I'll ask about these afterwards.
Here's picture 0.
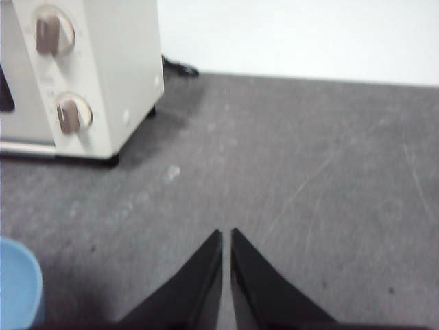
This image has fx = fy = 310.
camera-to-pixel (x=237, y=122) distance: 19.3 inches
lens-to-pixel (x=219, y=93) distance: 23.4 inches
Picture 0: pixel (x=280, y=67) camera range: 26.7 inches
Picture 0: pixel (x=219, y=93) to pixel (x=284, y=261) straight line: 15.8 inches
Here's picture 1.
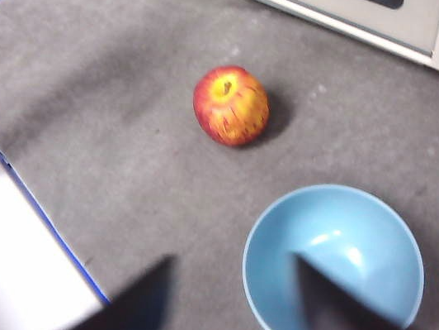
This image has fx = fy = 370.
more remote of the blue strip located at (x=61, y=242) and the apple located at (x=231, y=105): the blue strip
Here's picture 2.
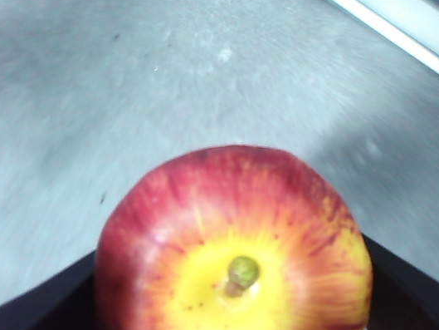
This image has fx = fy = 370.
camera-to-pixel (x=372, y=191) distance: 9.4 inches
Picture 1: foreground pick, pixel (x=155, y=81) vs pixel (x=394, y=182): pixel (x=394, y=182)
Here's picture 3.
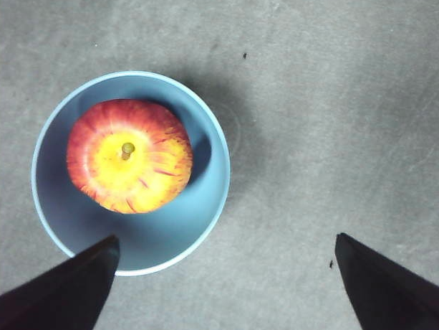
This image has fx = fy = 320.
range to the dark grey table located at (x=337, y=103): 9.3 inches
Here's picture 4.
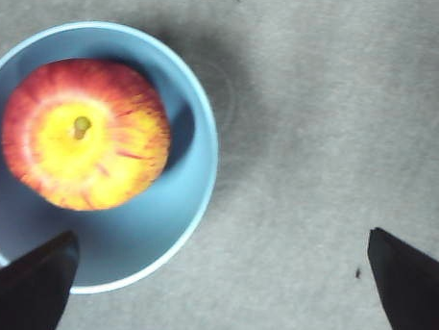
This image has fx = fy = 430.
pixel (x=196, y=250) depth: 9.6 inches
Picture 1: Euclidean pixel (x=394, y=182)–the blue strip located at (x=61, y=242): 13.2 inches
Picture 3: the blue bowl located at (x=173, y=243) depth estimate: 8.0 inches
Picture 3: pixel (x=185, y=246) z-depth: 7.4 inches
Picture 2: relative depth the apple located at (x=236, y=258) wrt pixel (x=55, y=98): -8.1 inches
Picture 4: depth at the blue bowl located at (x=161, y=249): 7.7 inches
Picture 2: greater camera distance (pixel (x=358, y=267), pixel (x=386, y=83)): pixel (x=386, y=83)
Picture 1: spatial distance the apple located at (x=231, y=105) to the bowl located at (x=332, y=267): 6.6 inches
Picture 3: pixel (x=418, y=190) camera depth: 8.8 inches
